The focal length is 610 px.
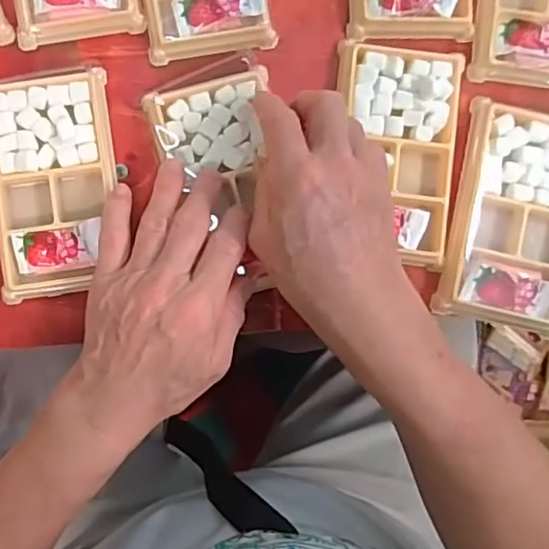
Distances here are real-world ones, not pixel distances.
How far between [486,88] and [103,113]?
24.5 cm

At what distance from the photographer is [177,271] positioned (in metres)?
0.324

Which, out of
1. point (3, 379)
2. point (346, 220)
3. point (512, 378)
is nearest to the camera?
point (346, 220)

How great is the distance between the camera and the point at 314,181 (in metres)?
0.314

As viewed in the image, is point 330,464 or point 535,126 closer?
point 535,126

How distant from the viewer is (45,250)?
0.352 meters

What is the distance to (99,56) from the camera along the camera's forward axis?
1.235ft

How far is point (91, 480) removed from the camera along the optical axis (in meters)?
0.313

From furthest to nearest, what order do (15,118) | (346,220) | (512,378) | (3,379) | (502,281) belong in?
(512,378), (3,379), (502,281), (15,118), (346,220)

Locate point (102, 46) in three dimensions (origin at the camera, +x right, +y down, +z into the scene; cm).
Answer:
(-11.2, -14.7, 37.9)

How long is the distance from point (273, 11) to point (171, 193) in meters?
0.146

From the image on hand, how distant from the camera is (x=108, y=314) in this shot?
326 mm

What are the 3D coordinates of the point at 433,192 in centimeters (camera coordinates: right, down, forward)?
(9.5, -5.3, 41.1)

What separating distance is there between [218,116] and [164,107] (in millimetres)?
34

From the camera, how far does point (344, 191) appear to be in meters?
0.322

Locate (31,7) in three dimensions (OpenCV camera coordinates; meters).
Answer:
(-0.154, -0.169, 0.363)

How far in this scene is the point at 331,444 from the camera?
52.1 cm

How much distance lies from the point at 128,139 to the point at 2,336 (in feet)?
0.484

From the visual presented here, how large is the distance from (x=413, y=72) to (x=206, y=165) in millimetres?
144

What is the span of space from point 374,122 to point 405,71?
0.127 ft

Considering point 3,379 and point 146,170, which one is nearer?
point 146,170

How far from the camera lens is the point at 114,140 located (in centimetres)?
37.6

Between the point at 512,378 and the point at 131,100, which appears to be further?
the point at 512,378
